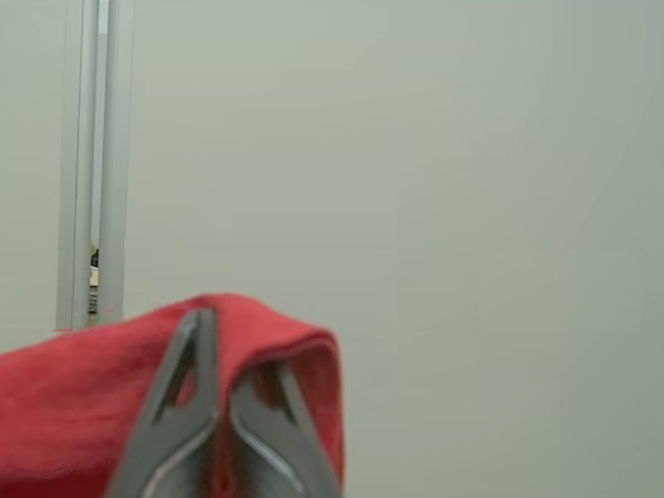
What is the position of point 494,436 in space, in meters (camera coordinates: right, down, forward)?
(0.189, 0.220, 0.754)

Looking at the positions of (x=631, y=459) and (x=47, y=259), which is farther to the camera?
(x=631, y=459)

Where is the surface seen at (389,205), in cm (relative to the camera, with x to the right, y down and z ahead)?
(6.5, -5.2, 75.9)

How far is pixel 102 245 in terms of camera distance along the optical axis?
2.356ft

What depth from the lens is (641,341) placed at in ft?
2.54

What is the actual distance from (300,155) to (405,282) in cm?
19.5

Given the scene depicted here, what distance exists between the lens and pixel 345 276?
0.75 meters

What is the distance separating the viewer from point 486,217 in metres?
0.77

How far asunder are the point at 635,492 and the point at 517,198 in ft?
1.22

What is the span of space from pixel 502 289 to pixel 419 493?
259 millimetres

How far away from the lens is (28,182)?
0.70m

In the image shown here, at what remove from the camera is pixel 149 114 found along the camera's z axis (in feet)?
2.43

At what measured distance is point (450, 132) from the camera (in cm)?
76.8

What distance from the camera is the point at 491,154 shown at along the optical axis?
0.77 m

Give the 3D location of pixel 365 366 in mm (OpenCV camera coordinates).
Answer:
(38, 138, 745)

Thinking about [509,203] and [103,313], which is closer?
[103,313]

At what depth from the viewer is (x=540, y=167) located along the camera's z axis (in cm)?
77.4

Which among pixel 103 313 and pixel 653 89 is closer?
pixel 103 313

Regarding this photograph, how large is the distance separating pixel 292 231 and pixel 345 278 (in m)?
0.08

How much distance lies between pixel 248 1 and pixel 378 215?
299 millimetres

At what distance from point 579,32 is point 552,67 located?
0.168ft
